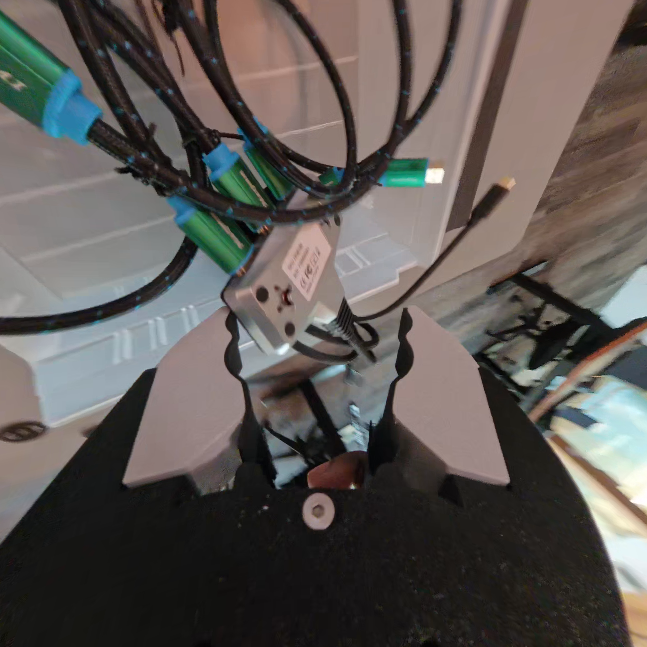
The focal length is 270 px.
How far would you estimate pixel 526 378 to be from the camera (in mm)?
3865

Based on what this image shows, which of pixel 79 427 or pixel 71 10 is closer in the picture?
pixel 71 10

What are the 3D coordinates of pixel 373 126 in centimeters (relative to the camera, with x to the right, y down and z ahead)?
(4.2, -16.5, 22.7)

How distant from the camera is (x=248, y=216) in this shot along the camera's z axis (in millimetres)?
98

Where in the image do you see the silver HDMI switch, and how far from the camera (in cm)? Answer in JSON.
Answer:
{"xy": [290, 280], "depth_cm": 12.0}

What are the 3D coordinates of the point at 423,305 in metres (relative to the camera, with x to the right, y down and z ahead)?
(0.657, -0.117, 1.790)

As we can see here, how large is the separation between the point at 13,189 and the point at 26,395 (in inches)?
7.35

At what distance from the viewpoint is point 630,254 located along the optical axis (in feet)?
9.725

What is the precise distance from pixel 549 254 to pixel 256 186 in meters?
2.731

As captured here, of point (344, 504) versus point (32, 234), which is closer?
point (344, 504)

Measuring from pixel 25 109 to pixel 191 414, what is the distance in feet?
0.283

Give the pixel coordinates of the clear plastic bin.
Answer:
(104, 280)

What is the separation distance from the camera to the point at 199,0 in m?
0.145

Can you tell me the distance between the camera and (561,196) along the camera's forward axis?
168.4 centimetres

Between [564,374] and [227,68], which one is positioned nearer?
[227,68]

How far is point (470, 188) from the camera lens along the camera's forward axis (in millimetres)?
325

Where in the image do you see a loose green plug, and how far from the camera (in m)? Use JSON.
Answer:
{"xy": [406, 173], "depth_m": 0.169}

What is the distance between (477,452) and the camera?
64 millimetres

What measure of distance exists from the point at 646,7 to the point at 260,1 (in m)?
1.935

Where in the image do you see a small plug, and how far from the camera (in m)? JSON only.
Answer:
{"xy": [490, 199], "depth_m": 0.168}

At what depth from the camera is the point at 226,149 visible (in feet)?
0.332
